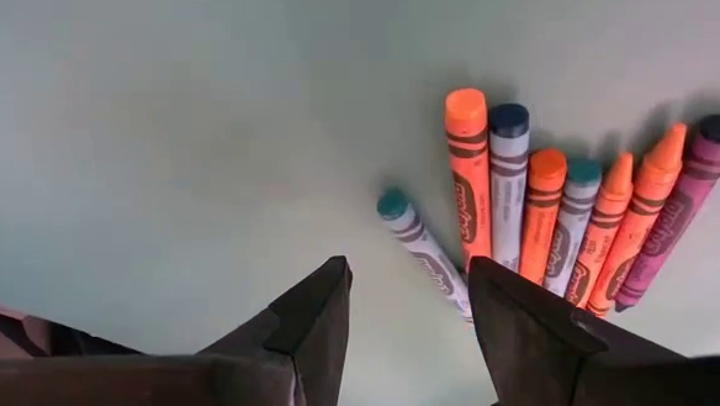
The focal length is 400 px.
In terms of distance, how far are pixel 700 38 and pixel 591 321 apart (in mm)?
68

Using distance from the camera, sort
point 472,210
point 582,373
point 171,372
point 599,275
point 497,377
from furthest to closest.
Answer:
point 599,275 → point 472,210 → point 497,377 → point 582,373 → point 171,372

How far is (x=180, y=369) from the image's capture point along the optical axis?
36mm

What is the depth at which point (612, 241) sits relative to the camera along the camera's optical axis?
138 millimetres

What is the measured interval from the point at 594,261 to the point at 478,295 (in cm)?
7.4

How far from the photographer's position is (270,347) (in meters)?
0.061

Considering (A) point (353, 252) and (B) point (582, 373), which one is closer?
(B) point (582, 373)

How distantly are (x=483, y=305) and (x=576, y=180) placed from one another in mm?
51

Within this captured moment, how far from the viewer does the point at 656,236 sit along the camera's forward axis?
0.133 m

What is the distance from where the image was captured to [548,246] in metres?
0.137

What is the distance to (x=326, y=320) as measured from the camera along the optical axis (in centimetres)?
7.6

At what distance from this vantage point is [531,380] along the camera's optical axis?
0.234ft

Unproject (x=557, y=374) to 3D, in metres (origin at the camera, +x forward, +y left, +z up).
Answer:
(0.063, -0.032, -0.028)

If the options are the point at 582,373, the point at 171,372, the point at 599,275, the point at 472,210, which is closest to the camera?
the point at 171,372

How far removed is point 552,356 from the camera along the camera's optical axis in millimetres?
64

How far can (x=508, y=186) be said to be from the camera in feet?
0.379

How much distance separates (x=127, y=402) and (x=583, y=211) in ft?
0.419

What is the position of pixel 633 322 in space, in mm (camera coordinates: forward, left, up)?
(193, -137, -60)

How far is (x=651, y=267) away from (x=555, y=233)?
0.045 metres

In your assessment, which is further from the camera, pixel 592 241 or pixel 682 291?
pixel 682 291

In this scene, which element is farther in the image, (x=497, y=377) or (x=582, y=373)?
(x=497, y=377)

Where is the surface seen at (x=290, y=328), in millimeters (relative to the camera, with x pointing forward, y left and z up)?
(67, 12, -21)

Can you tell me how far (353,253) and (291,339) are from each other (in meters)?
0.079
